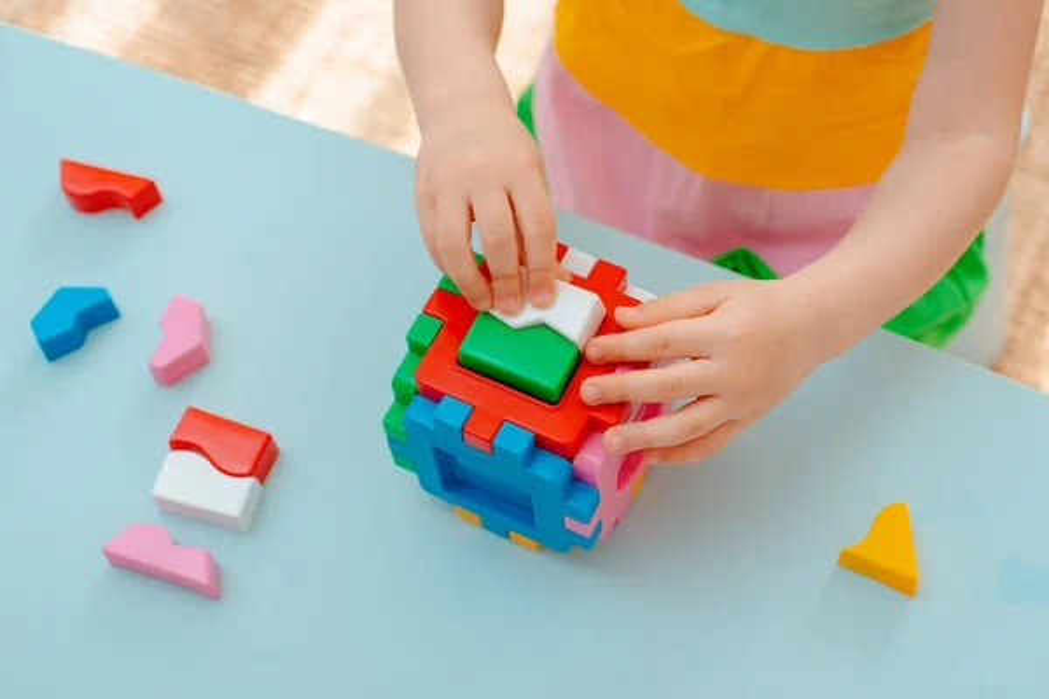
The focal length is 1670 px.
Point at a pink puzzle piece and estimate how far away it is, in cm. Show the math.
Pixel: (611, 474)
Endpoints: (588, 535), (630, 369)
Apparent span = √((630 − 588)² + (535 − 369)²) = 171 px
Real span ≈ 8.4 cm
Distance = focal length × real span ÷ apparent span = 1670 × 8.4 ÷ 171 = 82.0 cm
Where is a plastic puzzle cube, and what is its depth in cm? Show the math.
Pixel: (520, 413)
Endpoints: (478, 256), (537, 546)
Apparent span = √((537 − 478)² + (546 − 256)²) = 296 px
Real span ≈ 14.3 cm
Distance = focal length × real span ÷ apparent span = 1670 × 14.3 ÷ 296 = 80.7 cm
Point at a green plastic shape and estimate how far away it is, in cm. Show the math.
Pixel: (408, 380)
Endpoints: (394, 460), (423, 313)
Apparent span = √((423 − 394)² + (460 − 313)²) = 150 px
Real span ≈ 7.4 cm
Distance = focal length × real span ÷ apparent span = 1670 × 7.4 ÷ 150 = 82.4 cm
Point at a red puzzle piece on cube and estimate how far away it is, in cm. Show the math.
Pixel: (511, 401)
Endpoints: (416, 380), (616, 367)
Apparent span = √((616 − 416)² + (380 − 367)²) = 200 px
Real span ≈ 9.5 cm
Distance = focal length × real span ÷ apparent span = 1670 × 9.5 ÷ 200 = 79.3 cm
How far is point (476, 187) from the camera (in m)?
0.851
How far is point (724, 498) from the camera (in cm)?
86.7
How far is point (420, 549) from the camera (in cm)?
85.5
